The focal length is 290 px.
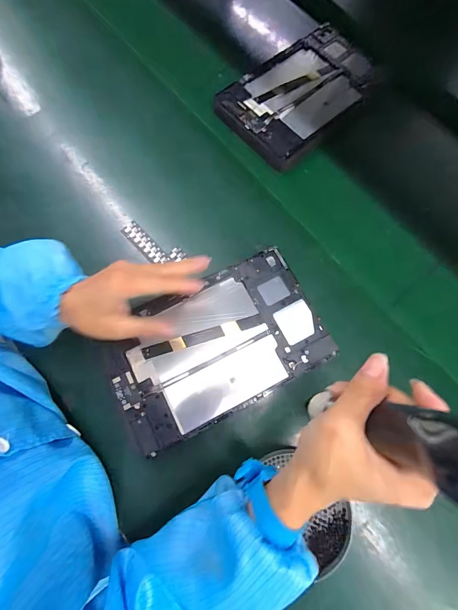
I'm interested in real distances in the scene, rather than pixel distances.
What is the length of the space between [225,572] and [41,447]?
17.4cm

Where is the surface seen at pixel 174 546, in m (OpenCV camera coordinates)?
(-0.046, 0.204, 0.249)

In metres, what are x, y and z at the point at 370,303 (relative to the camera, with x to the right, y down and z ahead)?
(0.178, -0.002, 0.372)

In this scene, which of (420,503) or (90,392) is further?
(90,392)

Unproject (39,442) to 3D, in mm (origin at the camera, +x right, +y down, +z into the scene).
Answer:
(-159, 116, 248)

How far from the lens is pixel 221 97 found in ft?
1.423

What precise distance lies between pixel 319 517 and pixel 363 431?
0.185 m

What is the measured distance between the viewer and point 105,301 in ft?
0.905

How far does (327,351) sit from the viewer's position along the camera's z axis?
332 mm

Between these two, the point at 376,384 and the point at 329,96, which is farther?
the point at 329,96

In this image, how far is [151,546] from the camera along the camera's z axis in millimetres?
259

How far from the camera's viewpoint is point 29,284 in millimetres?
286

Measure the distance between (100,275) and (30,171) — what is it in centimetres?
33.6

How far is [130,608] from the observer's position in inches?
9.26

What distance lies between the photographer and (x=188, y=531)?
25.6 centimetres

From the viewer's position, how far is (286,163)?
41.3 centimetres

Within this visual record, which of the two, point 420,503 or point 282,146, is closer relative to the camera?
point 420,503

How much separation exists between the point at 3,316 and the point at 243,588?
316mm

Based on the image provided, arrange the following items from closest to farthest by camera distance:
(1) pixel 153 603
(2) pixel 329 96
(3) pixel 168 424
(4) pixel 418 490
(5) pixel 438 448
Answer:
(5) pixel 438 448, (4) pixel 418 490, (1) pixel 153 603, (3) pixel 168 424, (2) pixel 329 96

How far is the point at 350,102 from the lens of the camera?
430 millimetres

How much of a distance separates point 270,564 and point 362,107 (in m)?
0.539

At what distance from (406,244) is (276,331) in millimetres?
207

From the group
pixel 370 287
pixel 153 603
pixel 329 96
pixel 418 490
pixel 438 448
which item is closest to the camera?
pixel 438 448
